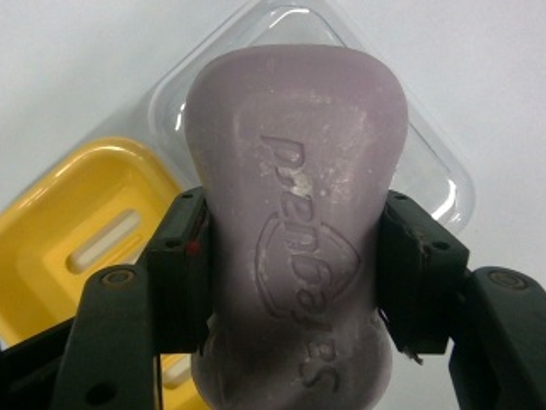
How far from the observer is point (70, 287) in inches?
6.58

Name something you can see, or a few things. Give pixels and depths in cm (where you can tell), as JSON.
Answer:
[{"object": "purple soap bar", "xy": [296, 197], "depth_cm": 7.5}, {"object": "clear plastic lid", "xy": [441, 180]}, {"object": "yellow soap dish", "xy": [55, 238], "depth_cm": 16.3}]

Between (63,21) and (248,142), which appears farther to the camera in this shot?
(63,21)

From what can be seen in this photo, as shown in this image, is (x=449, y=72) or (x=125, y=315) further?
(x=449, y=72)

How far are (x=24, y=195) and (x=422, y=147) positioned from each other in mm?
170

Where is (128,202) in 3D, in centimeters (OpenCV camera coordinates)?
(-6.5, -0.1, 16.4)

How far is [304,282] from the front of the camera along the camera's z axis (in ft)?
0.247

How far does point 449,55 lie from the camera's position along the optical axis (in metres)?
0.173

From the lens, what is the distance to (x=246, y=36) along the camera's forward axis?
0.169 metres

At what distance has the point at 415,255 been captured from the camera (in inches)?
2.87

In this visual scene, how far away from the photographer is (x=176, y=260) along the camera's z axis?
69mm

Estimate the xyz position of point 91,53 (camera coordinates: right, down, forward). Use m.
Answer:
(-0.085, -0.071, 0.168)

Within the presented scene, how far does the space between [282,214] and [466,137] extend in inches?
5.41

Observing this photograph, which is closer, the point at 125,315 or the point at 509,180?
the point at 125,315

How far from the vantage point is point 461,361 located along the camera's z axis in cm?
7.2

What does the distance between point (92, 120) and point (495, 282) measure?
0.171m

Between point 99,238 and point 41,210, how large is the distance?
0.030 meters

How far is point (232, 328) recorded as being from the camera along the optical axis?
0.259 feet
